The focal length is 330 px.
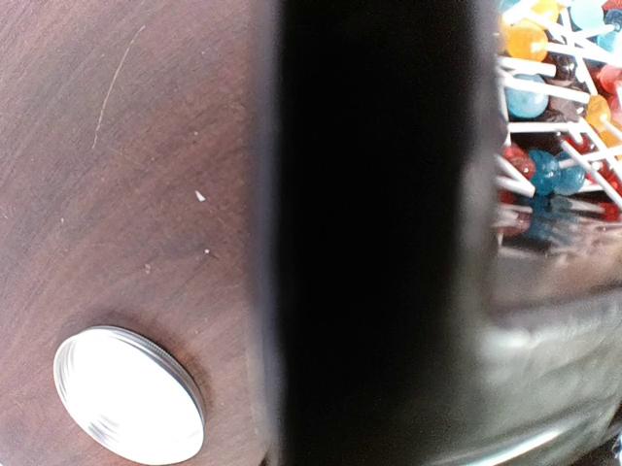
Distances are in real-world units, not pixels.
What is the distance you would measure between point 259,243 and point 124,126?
74mm

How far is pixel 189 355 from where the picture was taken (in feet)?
0.44

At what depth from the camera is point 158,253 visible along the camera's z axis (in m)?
0.12

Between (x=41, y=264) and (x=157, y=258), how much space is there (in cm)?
7.2

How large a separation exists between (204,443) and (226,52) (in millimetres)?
189

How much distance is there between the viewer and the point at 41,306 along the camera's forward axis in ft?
0.42

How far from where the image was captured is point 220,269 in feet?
0.41

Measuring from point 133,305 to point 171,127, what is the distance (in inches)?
3.09

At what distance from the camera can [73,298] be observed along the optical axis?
127 millimetres

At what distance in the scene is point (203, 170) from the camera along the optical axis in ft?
0.38

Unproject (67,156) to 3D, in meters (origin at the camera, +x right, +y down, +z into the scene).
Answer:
(-0.111, -0.038, 0.111)

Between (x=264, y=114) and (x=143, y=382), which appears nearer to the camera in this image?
(x=264, y=114)

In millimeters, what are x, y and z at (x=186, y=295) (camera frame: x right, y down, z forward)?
(-56, 22, 128)

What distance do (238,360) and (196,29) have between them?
14.0 cm

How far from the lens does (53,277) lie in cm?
12.4

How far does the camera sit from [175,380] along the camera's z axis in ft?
0.41

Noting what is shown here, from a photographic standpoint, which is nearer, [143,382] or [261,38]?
[261,38]

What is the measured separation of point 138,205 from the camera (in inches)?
4.66

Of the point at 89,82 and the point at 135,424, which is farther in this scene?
the point at 135,424

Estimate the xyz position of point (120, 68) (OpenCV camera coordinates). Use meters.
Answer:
(-0.082, -0.072, 0.104)

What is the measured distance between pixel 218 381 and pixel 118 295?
0.06m
